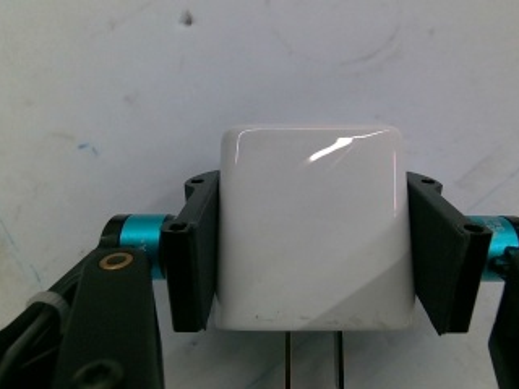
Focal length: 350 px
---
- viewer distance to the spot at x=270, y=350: 9.7 cm.
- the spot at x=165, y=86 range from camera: 13.2 cm.
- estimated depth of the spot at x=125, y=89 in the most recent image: 13.2 cm.
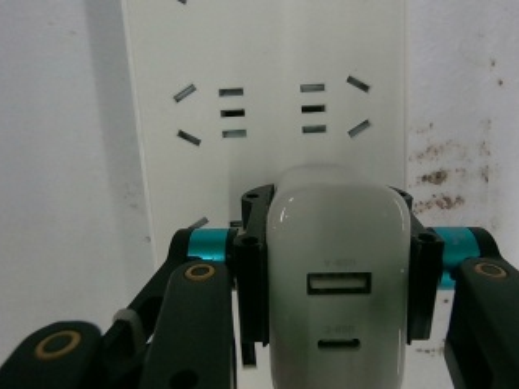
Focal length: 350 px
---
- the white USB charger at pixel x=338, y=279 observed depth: 7.6 cm.
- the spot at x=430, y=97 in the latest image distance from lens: 13.3 cm.
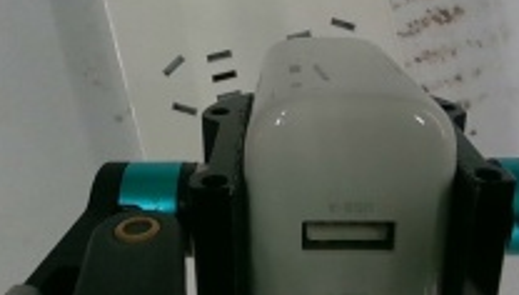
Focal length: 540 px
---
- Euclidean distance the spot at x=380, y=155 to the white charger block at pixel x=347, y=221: 1.1 cm.
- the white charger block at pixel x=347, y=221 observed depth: 7.9 cm.
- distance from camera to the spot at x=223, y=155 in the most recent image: 8.3 cm.
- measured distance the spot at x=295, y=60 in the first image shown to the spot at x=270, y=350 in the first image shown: 10.0 cm.
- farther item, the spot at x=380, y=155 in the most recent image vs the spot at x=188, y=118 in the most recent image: The spot at x=188, y=118 in the most recent image.
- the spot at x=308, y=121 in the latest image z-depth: 7.5 cm.
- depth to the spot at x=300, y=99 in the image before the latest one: 10.8 cm.
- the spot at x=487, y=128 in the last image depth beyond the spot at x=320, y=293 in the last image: 11.6 cm.
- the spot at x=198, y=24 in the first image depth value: 13.8 cm.
